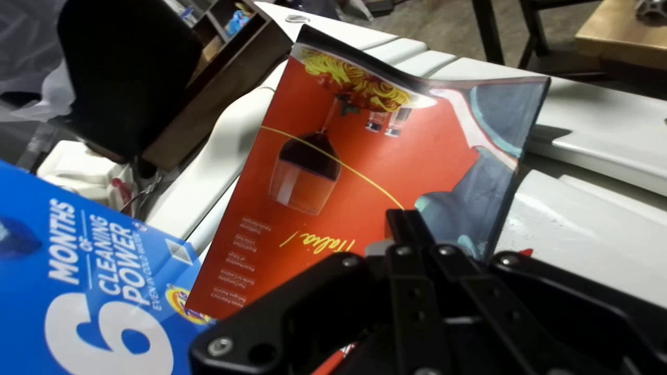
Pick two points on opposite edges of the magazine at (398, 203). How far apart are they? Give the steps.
True size ≈ 22.0 cm
Endpoints: (251, 150), (496, 239)
Apparent size = √((496 − 251)² + (239 − 150)²) = 261 px
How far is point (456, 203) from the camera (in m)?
0.29
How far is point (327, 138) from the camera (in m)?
0.36
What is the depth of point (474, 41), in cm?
192.3
